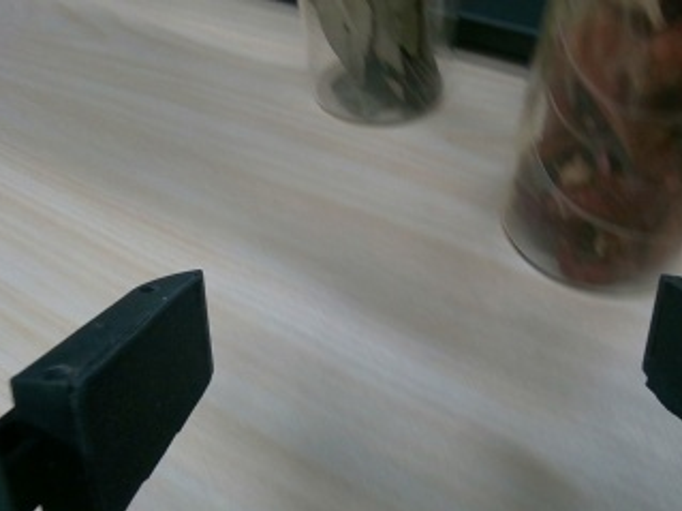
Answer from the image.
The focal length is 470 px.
the surface at (176, 253) depth: 16.6 cm
front-most of the surface at (50, 272), the surface at (210, 415): the surface at (210, 415)
nearest to cam (the surface at (441, 338)|the surface at (157, 31)): the surface at (441, 338)
Euclidean distance the surface at (50, 272) to the surface at (601, 475): 17.9 cm
measured depth of the surface at (601, 475): 10.9 cm
the surface at (533, 417) distance from viewpoint: 11.9 cm
est. distance the surface at (533, 417) to the surface at (441, 338): 3.3 cm
